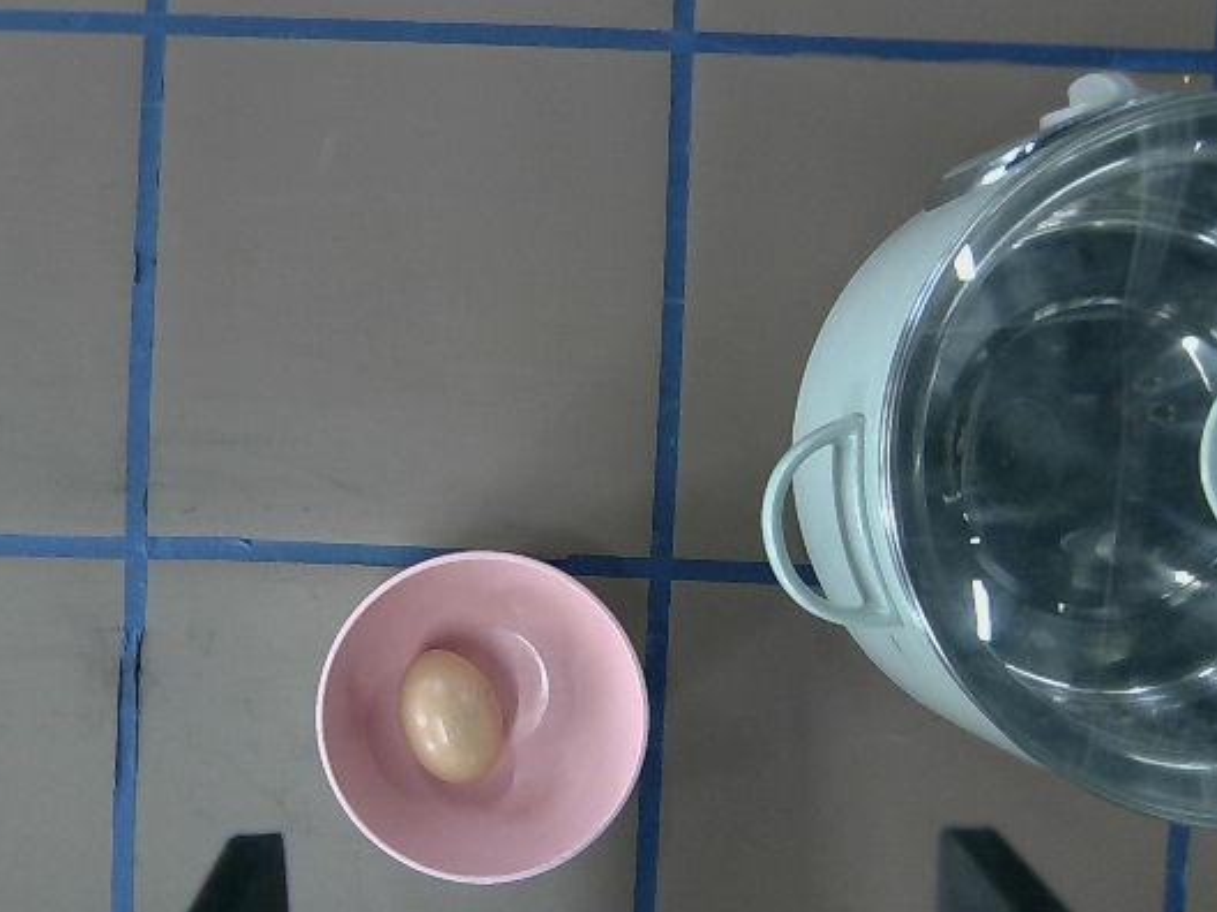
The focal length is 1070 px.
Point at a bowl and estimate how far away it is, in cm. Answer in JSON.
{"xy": [577, 802], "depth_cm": 43.6}
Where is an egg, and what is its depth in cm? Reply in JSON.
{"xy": [450, 715], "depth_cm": 46.5}
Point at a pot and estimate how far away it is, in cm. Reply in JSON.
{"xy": [844, 376], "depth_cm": 38.1}
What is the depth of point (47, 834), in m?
0.490
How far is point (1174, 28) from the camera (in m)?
0.475
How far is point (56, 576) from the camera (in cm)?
48.8
